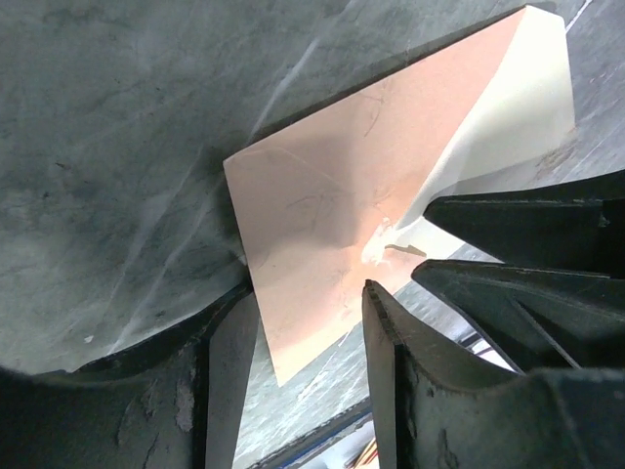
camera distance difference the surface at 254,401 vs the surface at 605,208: 0.083 metres.
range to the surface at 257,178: 0.112 metres.
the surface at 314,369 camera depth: 0.272 metres.
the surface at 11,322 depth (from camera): 0.099 metres.
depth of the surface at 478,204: 0.179 metres.
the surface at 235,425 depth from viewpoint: 0.115 metres.
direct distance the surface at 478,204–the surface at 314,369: 0.153 metres.
